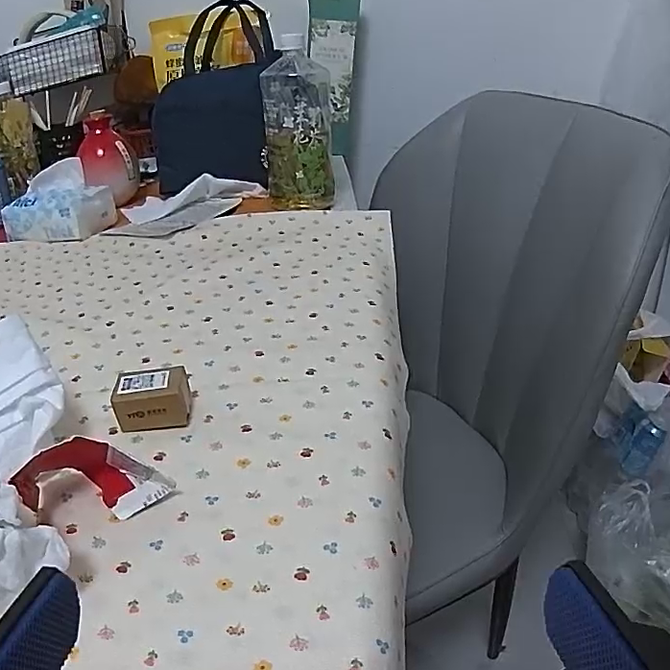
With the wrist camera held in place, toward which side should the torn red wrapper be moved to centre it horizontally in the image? Right.
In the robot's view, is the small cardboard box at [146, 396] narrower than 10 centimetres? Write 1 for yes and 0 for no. 1
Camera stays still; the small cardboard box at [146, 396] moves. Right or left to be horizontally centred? Right.
